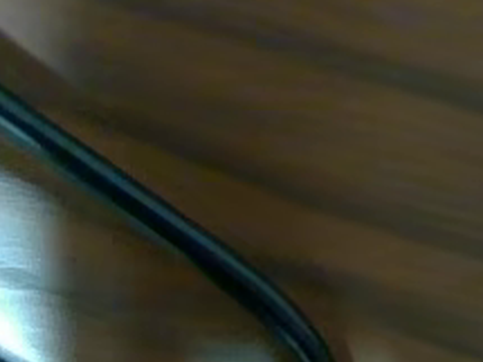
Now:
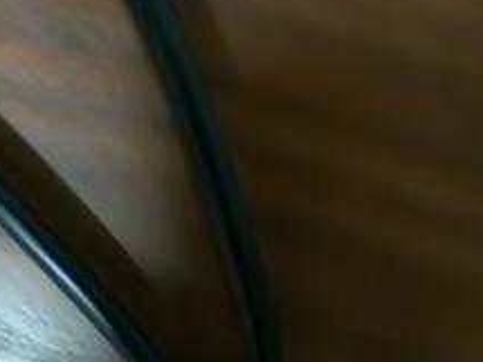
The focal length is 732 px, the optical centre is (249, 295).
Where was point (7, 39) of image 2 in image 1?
out of view
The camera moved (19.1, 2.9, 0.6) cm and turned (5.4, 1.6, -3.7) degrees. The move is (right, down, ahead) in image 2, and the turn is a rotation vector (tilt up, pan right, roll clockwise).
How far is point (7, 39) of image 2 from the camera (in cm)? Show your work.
In image 1: out of view, so can't triangulate
Estimated depth ≈ 8.1 cm
